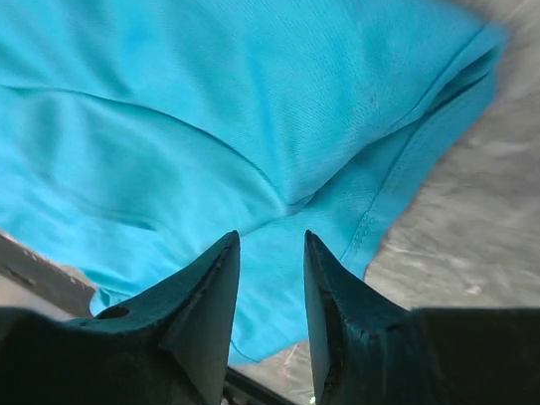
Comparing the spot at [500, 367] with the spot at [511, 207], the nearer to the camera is the spot at [500, 367].
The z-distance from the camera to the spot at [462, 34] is 11 centimetres.
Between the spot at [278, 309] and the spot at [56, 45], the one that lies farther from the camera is the spot at [278, 309].
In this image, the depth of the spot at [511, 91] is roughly 12 centimetres.
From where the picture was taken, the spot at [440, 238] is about 18 centimetres away.
